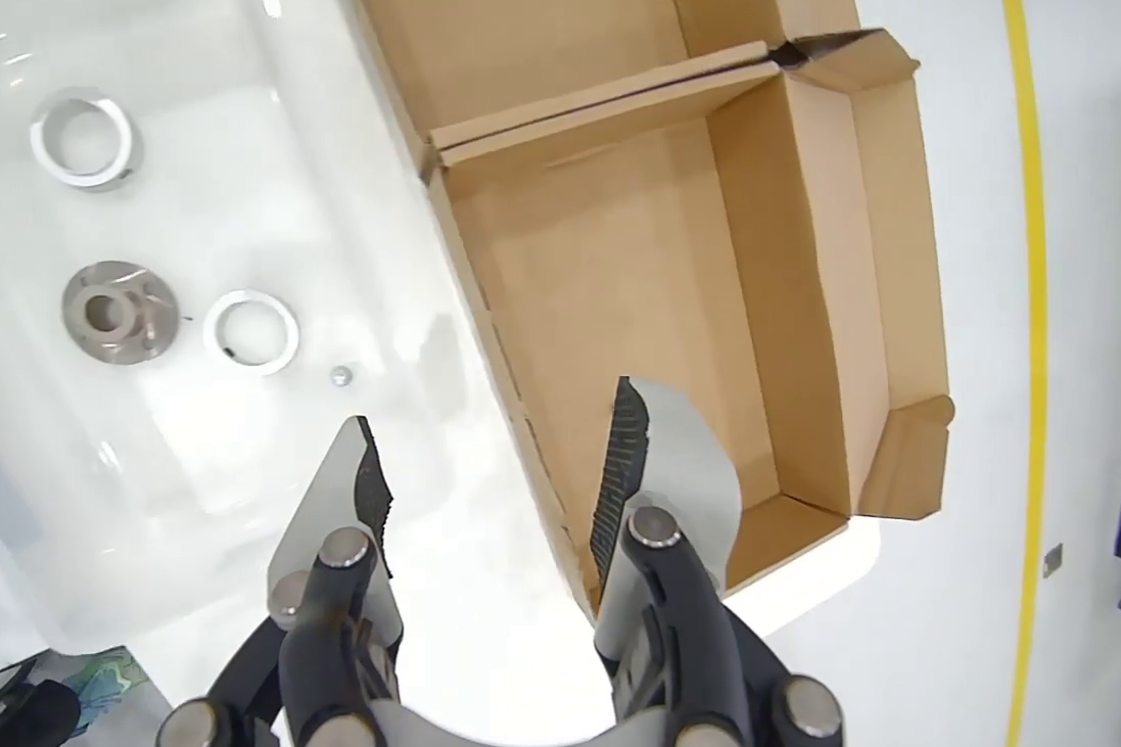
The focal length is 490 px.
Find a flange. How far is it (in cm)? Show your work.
Pixel: (121, 314)
Endpoints: (121, 262), (121, 365)
Size in pixels = 365 - 262 = 103 px
Real size: about 5.6 cm
Depth = focal length * real size / size in pixels = 490 * 5.6 / 103 = 26.6 cm
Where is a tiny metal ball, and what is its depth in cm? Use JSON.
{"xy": [342, 374], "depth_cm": 30.6}
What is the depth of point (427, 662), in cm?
36.8
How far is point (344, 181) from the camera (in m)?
0.283
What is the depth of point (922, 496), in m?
0.370
